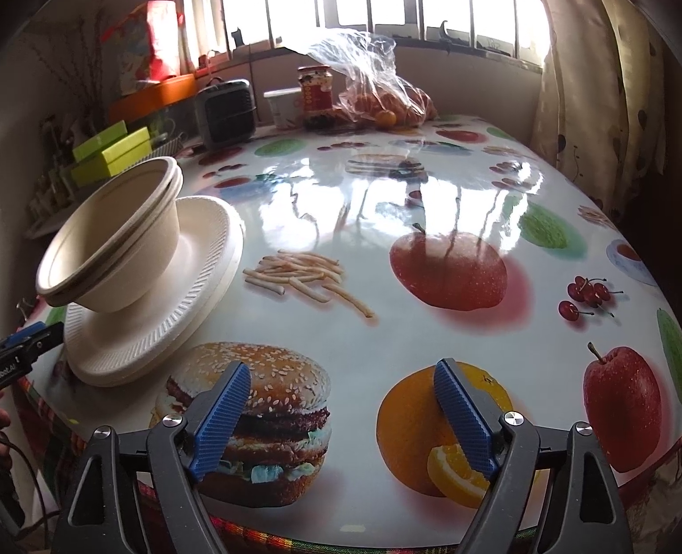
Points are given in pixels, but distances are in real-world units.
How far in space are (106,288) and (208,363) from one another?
73mm

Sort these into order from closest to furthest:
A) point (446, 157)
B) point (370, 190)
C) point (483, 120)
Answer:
point (370, 190) < point (446, 157) < point (483, 120)

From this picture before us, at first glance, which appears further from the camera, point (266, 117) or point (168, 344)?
point (266, 117)

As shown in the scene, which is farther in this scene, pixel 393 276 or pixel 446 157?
pixel 446 157

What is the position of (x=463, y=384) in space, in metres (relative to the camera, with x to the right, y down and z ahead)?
(0.045, 0.039, 0.088)

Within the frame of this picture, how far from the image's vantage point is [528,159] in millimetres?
330

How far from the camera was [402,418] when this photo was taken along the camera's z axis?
0.338 ft

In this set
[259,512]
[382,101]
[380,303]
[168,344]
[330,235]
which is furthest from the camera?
[382,101]

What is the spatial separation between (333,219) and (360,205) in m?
0.032

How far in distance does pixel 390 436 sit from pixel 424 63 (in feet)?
2.615

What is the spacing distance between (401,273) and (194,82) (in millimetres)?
875

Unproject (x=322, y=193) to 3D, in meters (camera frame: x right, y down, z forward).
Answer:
(-0.018, -0.082, 0.260)

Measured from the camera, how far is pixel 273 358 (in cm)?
13.1

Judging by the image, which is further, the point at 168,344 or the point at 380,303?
the point at 380,303

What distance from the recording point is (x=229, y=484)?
0.272ft

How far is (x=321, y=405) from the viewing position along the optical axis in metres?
0.111

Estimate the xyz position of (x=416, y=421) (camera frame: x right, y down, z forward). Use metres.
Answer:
(0.032, 0.061, 0.101)

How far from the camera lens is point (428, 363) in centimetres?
12.2

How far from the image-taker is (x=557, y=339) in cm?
12.1

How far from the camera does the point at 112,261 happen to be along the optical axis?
97 millimetres

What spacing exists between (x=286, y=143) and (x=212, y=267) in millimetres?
344

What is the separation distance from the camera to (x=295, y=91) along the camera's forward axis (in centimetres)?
45.4

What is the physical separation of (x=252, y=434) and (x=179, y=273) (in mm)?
127
